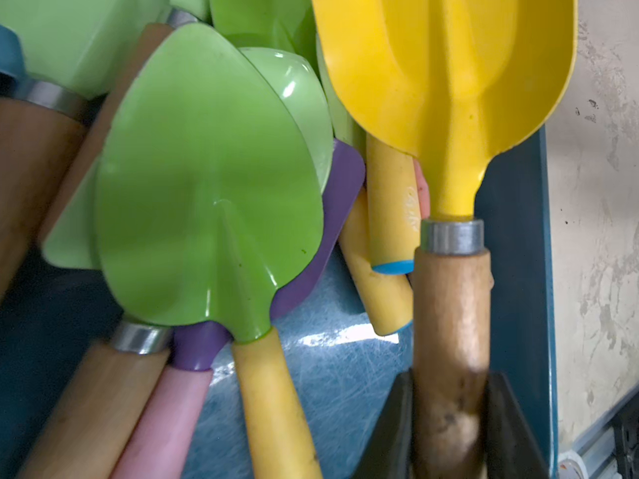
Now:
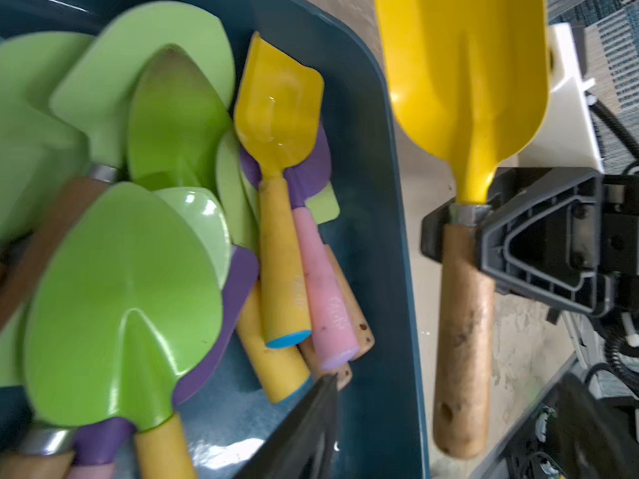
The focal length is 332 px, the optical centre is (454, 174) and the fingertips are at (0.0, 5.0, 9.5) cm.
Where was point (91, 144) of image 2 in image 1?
out of view
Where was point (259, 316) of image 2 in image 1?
[365, 233]
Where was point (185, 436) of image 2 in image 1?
[285, 353]
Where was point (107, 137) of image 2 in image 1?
out of view
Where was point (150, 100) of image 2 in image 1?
out of view
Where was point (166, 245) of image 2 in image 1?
[256, 124]
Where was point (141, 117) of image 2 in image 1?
out of view
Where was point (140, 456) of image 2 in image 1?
[239, 369]
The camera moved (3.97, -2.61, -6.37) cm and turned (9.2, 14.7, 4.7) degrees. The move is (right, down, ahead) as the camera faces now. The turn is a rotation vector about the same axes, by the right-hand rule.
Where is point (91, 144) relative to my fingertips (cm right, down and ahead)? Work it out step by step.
Match in image 1: out of view, so can't triangulate
Depth by eye ≈ 16.4 cm
Right of the camera = (x - centre x) · depth / focal length = (91 - 454) · 16.4 / 332 = -17.9 cm
Down from the camera = (y - centre y) · depth / focal length = (144 - 174) · 16.4 / 332 = -1.5 cm
From the fingertips = (right, down, depth) - fingertips = (-17.9, -1.5, 16.4) - (0.0, 5.0, 9.5) = (-17.9, -6.5, 6.9) cm
Between the fingers? no
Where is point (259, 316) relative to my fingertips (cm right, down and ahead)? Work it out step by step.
Match in image 1: (365, 233)
Lens distortion: small
With the camera's turn undone = (365, 233) rotated by (-9.2, -14.7, -4.7) degrees = (266, 313)
Shift in x = 266 - 259 = 7 px, too small to triangulate
Depth by eye ≈ 20.6 cm
Right of the camera ≈ -12.0 cm
Down from the camera ≈ 8.3 cm
From the fingertips = (right, down, depth) - fingertips = (-12.0, 8.3, 20.6) - (0.0, 5.0, 9.5) = (-12.0, 3.3, 11.1) cm
Between the fingers? no
